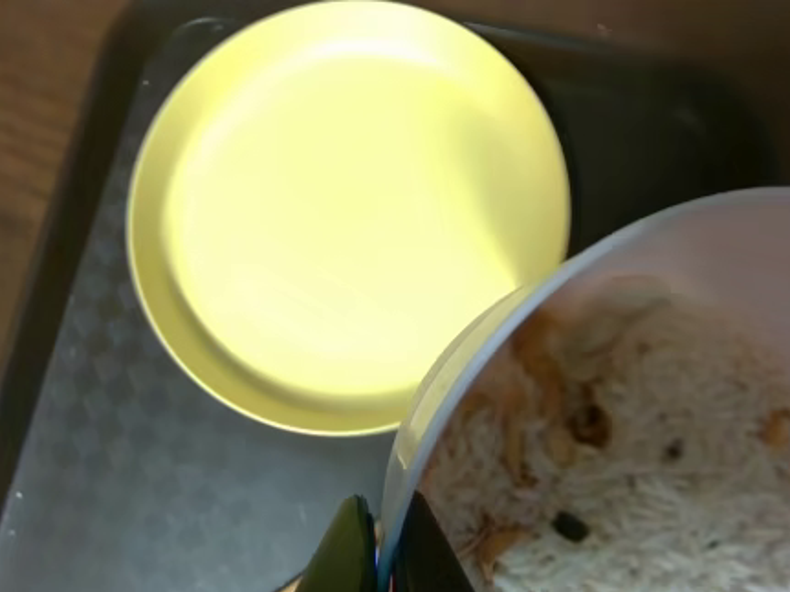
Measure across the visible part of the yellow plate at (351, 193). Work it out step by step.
Actual span ≈ 19.1 cm
Opposite edges: (179, 362), (494, 47)
Span in pixels = sqrt((494 - 179)^2 + (362 - 47)^2) = 445 px
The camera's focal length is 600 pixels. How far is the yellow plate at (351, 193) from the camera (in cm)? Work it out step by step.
Depth = focal length * actual span / span in pixels = 600 * 19.1 / 445 = 25.8 cm
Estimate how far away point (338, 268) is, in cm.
26.2
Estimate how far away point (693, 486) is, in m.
0.110
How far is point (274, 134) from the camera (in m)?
0.267
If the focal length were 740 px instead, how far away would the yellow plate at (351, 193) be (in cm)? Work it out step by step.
Depth = focal length * actual span / span in pixels = 740 * 19.1 / 445 = 31.8 cm
